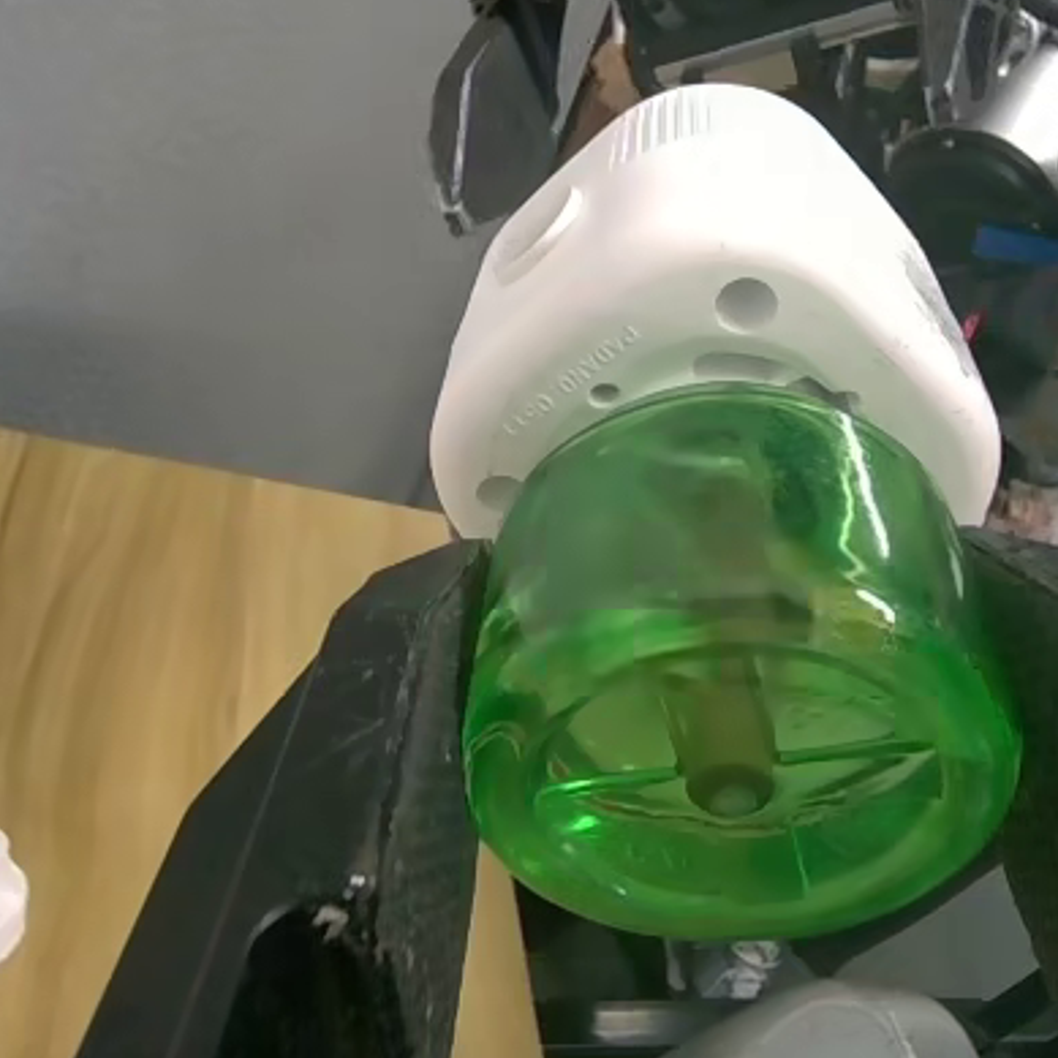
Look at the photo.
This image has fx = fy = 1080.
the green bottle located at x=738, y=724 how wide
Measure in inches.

Best guess: 1.6 in.

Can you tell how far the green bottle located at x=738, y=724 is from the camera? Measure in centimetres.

That's 7.9 cm.

